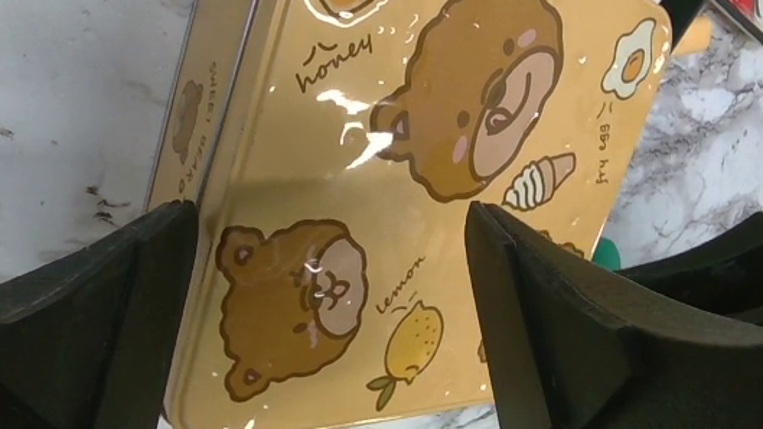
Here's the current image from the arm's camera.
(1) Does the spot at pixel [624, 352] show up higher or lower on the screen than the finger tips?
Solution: lower
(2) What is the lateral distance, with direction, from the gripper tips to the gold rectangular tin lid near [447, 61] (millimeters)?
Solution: right 36 mm
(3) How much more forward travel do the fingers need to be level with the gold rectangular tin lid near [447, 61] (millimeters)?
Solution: 53 mm
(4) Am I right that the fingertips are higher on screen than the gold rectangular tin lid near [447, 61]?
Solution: no
